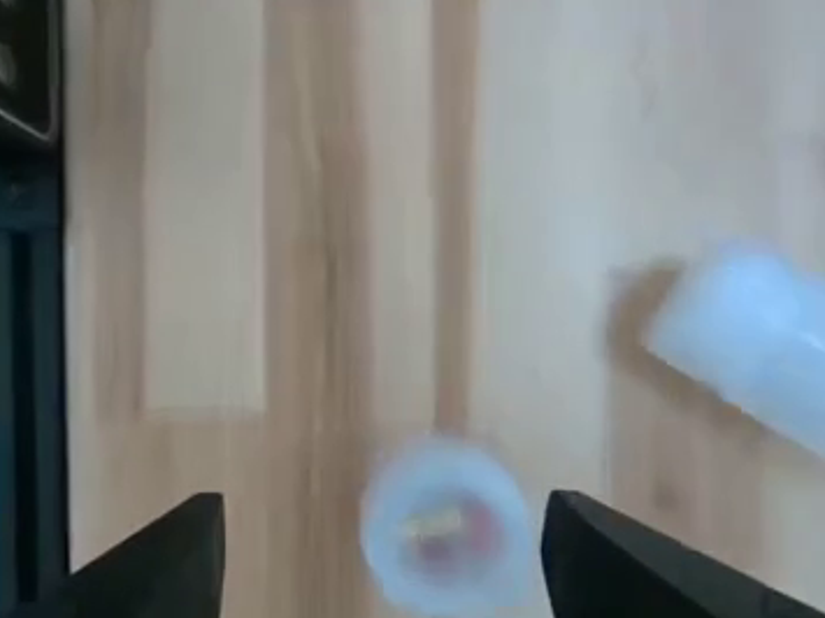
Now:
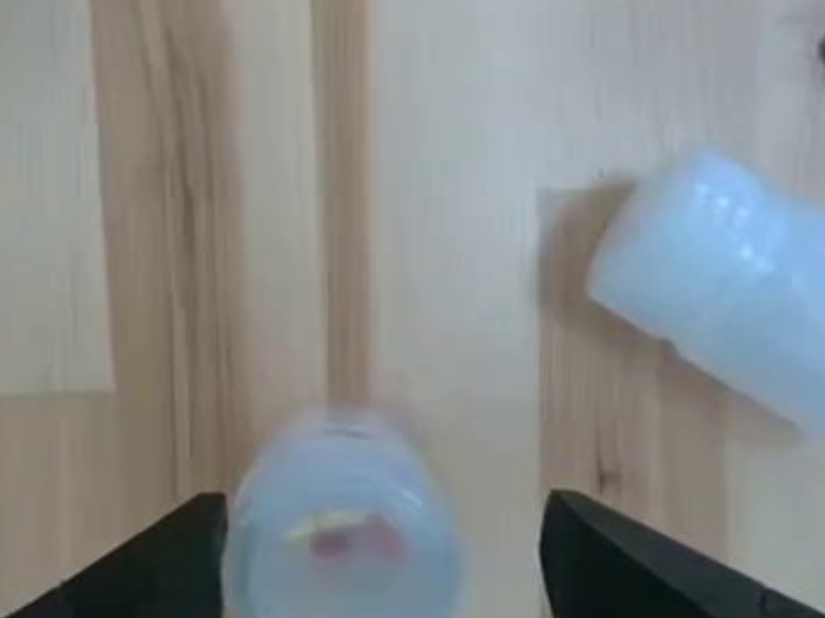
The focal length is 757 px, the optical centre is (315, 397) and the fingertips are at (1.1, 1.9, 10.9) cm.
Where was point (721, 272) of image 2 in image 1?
[754, 336]
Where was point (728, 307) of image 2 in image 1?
[760, 362]
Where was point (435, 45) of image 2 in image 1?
[527, 158]
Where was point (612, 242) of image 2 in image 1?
[666, 309]
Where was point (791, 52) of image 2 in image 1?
[807, 166]
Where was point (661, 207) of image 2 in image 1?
[705, 285]
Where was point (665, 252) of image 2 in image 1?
[709, 318]
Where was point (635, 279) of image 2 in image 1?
[685, 338]
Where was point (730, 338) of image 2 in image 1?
[763, 385]
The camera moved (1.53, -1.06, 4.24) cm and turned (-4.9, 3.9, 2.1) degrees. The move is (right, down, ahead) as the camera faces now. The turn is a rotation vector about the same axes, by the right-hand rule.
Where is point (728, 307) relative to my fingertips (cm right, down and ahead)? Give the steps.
Same point in image 1: (760, 362)
Lens distortion: small
With the camera's turn undone = (760, 362) rotated by (4.9, -3.9, -2.1) degrees = (694, 284)
Disparity in x = 694 - 728 = -34 px
Pixels from centre = 694 - 315 = 379 px
Depth = (focal length × move right - pixels from centre × move ahead) / disparity = (757 × 1.53 - 379 × 4.24) / (-34) = (1158.21 - 1606.96) / (-34) = -448.75 / (-34) = 13.2 cm
Right of the camera = (x - centre x) × depth / focal length = (728 - 315) × 13.2 / 757 = 7.2 cm
Down from the camera = (y - centre y) × depth / focal length = (307 - 397) × 13.2 / 757 = -1.6 cm
Offset = (right, down, depth) - fingertips = (7.2, -1.6, 13.2) - (1.1, 1.9, 10.9) = (6.1, -3.5, 2.3) cm
Would closing now pinch that exact spot? no
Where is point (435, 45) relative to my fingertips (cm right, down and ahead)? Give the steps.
Same point in image 1: (527, 158)
Lens distortion: small
With the camera's turn undone = (527, 158) rotated by (4.9, -3.9, -2.1) degrees = (468, 82)
Disparity in y = 82 - 45 = 37 px
Pixels from centre = 82 - 397 = -315 px
Depth = (focal length × move down - pixels from centre × move ahead) / disparity = (757 × (-1.06) - (-315) × 4.24) / 37 = (-802.42 - (-1335.6)) / 37 = 533.18 / 37 = 14.4 cm
Right of the camera = (x - centre x) × depth / focal length = (435 - 315) × 14.4 / 757 = 2.3 cm
Down from the camera = (y - centre y) × depth / focal length = (45 - 397) × 14.4 / 757 = -6.7 cm
Offset = (right, down, depth) - fingertips = (2.3, -6.7, 14.4) - (1.1, 1.9, 10.9) = (1.2, -8.6, 3.5) cm
Would closing now pinch that exact spot? no
